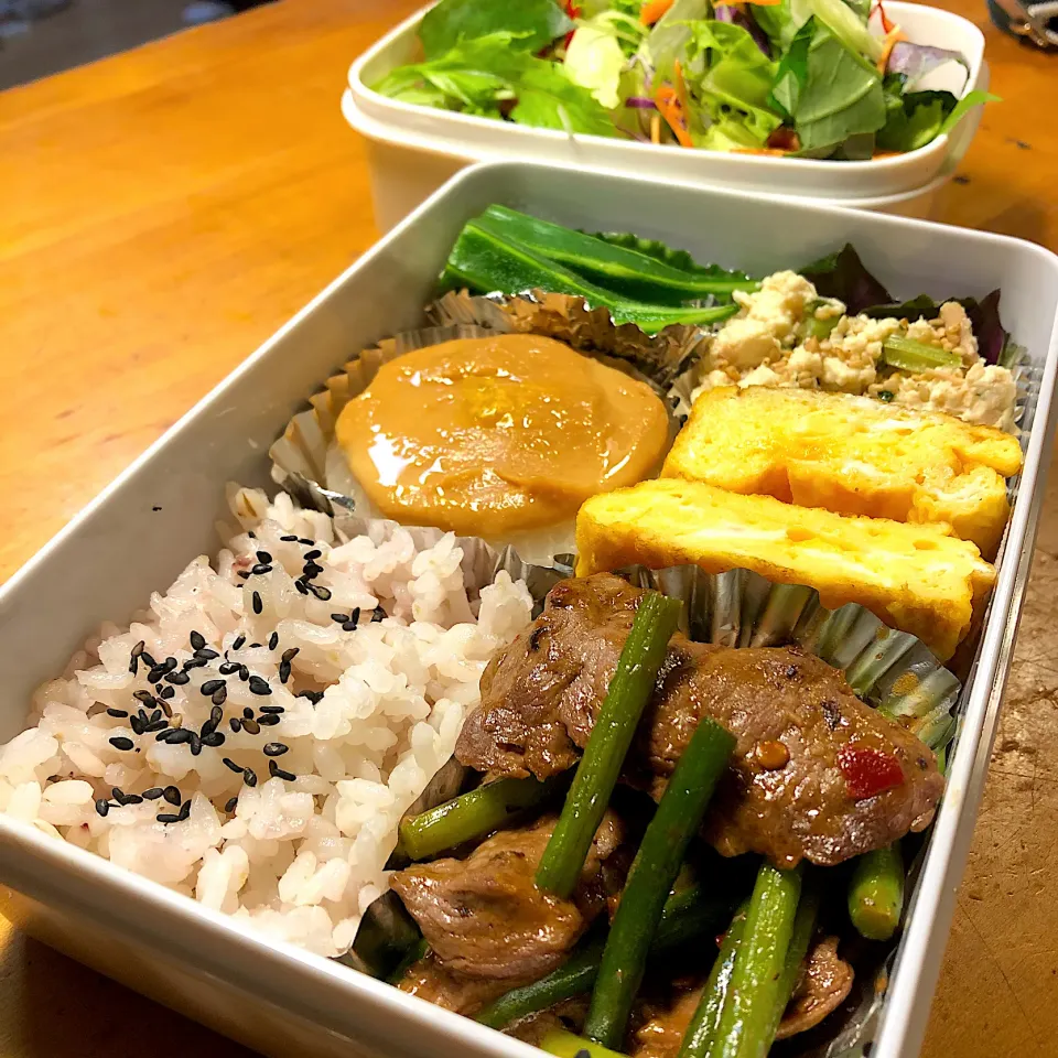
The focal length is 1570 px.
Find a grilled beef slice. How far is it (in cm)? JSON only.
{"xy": [744, 693], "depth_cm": 20.1}
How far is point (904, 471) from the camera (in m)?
0.249
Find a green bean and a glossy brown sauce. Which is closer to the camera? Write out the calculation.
Green bean: pixel (654, 878), depth: about 18.8 cm
Glossy brown sauce: pixel (497, 433), depth: about 27.8 cm
Comparison: 18.8 < 27.8
Answer: green bean
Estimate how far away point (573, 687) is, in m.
0.206
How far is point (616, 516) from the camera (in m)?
0.238
